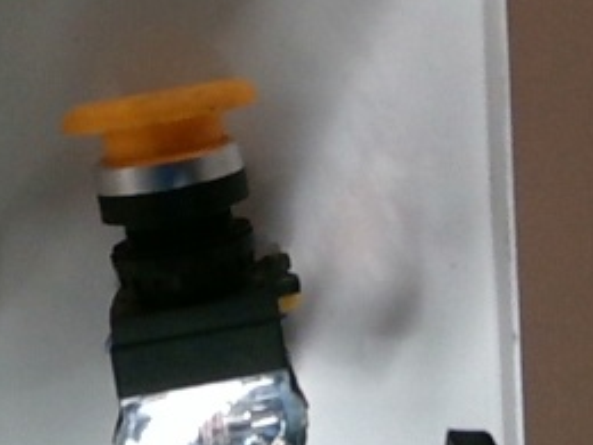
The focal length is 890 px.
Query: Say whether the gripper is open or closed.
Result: It isn't possible to tell, because the gripper's jaws can't be clearly seen.
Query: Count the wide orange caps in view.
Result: There is one wide orange cap.
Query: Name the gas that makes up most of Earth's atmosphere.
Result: Nitrogen makes up most of Earth's atmosphere.
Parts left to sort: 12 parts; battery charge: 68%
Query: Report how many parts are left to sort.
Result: 12 parts
Query: How far are the button at 181,265 and the surface at 555,322 from each other?
Result: Straight line: 0.292 m.
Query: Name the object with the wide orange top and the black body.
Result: It is a push button switch with a mushroom-shaped head.
